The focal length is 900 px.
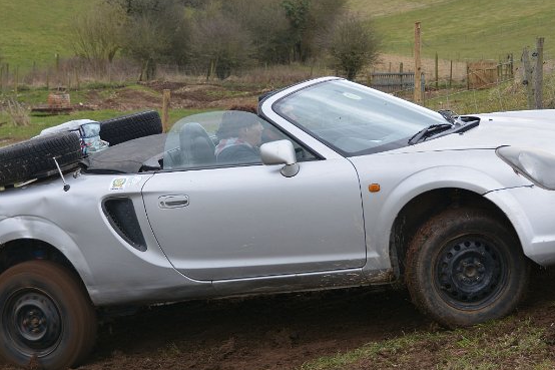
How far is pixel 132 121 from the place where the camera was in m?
7.90

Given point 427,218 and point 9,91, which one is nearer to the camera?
point 427,218

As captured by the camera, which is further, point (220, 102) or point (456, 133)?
point (220, 102)

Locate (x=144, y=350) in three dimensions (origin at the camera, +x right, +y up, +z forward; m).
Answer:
(-1.01, -1.26, 6.83)

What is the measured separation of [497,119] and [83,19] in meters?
61.1

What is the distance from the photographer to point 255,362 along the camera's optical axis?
19.5ft

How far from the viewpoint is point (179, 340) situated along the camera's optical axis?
270 inches

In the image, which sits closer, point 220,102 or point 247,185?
point 247,185

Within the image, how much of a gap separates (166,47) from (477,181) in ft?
194

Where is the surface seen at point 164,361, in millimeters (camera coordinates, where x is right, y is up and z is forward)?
(-805, -1261, 6421)

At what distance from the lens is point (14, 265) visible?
6.84 metres

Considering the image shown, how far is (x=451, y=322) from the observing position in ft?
18.4

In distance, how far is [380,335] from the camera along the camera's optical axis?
19.5ft

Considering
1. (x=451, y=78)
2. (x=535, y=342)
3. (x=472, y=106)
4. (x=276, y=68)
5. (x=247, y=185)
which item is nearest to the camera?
(x=535, y=342)

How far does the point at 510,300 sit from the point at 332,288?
1180 millimetres

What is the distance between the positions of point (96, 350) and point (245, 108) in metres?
2.27

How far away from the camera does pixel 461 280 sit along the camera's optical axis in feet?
18.5

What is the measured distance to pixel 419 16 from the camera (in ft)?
262

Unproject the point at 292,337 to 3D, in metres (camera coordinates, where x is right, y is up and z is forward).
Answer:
(0.10, -1.07, 6.30)

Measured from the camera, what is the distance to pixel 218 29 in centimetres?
6211

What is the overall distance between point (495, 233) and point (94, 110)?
38.2 meters

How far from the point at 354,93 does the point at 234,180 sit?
4.48 feet

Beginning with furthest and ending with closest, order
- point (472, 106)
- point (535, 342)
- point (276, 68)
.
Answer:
point (276, 68) > point (472, 106) > point (535, 342)
